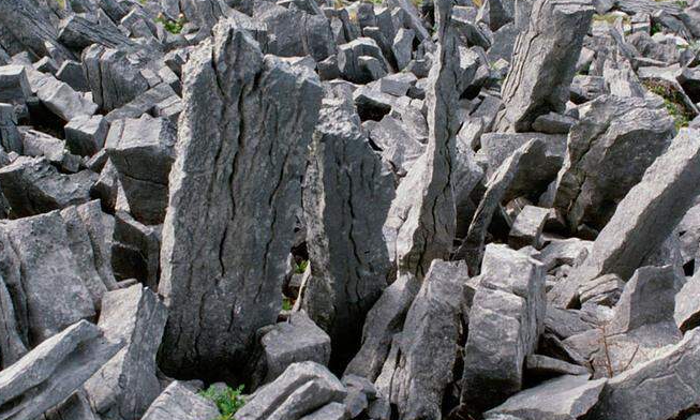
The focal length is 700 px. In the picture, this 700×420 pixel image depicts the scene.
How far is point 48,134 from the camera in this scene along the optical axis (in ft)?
21.3

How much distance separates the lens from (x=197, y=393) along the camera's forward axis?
3.34 m

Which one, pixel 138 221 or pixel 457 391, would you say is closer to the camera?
pixel 457 391

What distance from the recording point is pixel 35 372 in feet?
9.88

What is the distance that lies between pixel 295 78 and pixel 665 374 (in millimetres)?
2248

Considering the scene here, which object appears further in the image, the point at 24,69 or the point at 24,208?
the point at 24,69

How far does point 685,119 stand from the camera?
7929mm

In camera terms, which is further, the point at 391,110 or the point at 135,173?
the point at 391,110

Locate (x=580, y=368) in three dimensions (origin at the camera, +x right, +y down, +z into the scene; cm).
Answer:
(119, 81, 369)

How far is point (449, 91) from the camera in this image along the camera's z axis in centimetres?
432

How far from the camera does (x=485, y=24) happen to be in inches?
389

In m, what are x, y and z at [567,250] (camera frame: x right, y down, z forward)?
(1.64, 0.29, 5.29)

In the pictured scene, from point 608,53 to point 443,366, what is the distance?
6.46 m

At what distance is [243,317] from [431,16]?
7.67 m

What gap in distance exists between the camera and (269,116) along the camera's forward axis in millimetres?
3405

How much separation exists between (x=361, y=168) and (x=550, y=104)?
131 inches

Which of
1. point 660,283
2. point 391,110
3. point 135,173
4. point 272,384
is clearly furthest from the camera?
point 391,110

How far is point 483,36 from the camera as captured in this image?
9194 mm

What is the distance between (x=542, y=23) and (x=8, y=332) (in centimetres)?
504

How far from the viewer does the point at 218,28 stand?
3.30 m

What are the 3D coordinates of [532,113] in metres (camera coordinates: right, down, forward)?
(1.73, -0.92, 6.55)

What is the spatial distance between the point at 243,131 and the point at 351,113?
0.82m

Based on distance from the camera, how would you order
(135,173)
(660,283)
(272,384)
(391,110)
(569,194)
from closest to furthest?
1. (272,384)
2. (660,283)
3. (135,173)
4. (569,194)
5. (391,110)
